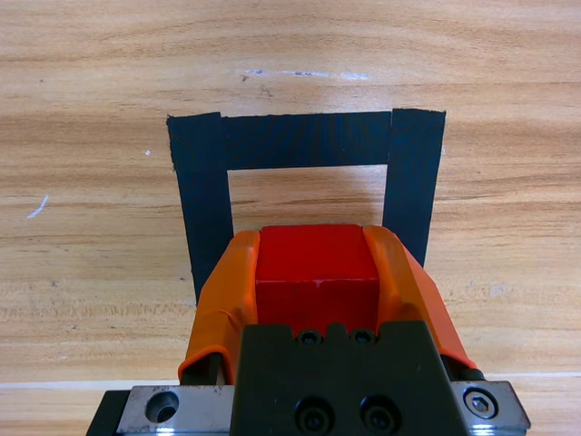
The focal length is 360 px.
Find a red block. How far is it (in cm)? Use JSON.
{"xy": [318, 279], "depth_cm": 11.2}
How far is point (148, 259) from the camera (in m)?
0.154
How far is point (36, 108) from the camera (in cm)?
13.0
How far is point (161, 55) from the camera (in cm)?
12.3
